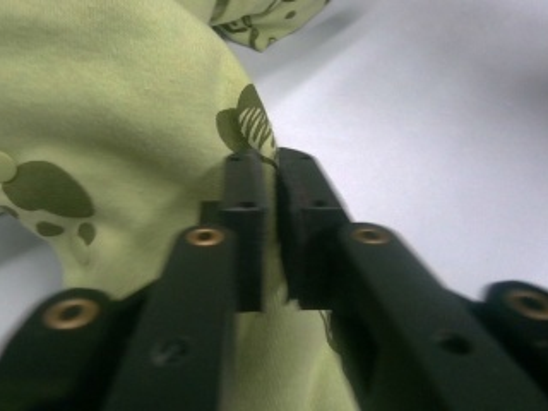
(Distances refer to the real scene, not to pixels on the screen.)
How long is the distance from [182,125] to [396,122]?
141 mm

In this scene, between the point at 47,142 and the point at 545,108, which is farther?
the point at 545,108

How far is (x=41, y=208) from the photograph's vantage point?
0.101 meters

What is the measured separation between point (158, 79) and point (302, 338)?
0.265 feet

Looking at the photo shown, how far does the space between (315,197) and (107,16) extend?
6.8cm

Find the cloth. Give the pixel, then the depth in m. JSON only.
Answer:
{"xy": [57, 103], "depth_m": 0.089}

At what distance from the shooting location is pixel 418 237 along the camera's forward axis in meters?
0.182

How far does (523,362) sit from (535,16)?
1.045 feet

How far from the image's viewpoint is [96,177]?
0.101 m

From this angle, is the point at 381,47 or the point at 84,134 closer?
the point at 84,134

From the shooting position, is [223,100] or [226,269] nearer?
[226,269]

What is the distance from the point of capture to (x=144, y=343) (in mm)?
53

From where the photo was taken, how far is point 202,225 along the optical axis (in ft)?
0.269

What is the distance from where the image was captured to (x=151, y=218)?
4.28 inches

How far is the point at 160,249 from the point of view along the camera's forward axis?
0.353 feet

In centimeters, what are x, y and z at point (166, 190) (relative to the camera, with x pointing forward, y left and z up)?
(10.8, 3.2, 0.4)

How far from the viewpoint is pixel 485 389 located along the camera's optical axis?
0.158ft

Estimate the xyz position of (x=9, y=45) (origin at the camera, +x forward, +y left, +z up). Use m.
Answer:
(0.083, 0.063, 0.038)
